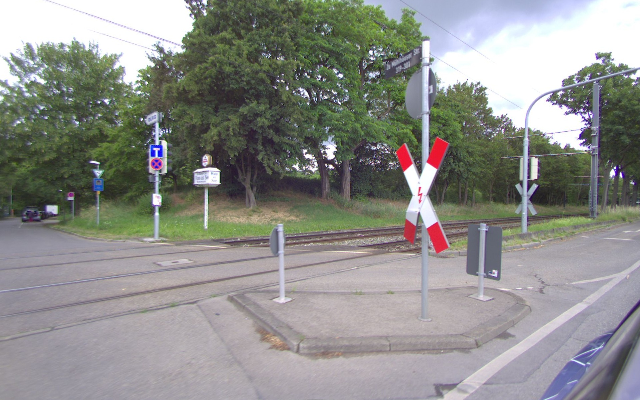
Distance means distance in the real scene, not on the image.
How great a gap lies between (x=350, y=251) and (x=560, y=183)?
2850 inches

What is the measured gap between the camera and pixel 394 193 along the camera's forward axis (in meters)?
31.1

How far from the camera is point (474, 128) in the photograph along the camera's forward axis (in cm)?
3340

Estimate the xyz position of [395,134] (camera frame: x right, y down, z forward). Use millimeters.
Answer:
(5893, -4403, 24572)

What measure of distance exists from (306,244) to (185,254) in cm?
411

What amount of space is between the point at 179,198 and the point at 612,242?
26248 millimetres

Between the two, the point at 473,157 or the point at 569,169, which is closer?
the point at 473,157

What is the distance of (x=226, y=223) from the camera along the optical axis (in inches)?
648

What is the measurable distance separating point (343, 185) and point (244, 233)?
45.1 feet

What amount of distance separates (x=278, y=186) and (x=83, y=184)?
17.9 meters

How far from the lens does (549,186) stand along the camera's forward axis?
66123 mm

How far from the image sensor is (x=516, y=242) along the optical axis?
1147cm

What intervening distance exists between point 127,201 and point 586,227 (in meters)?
32.4

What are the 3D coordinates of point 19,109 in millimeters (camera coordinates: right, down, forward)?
(-25912, -7285, 28988)

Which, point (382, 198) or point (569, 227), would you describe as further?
point (382, 198)

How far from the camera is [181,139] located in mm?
20946

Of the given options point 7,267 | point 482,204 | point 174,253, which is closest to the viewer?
point 7,267

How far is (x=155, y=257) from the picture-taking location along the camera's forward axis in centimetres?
823

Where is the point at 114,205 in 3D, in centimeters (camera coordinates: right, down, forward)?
(-1894, 83, 3122)

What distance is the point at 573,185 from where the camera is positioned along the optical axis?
7099 cm

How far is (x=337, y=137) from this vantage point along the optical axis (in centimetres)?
2013

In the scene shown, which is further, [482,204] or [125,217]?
[482,204]

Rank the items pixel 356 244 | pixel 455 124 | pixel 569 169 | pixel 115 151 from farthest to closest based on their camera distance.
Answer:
1. pixel 569 169
2. pixel 455 124
3. pixel 115 151
4. pixel 356 244
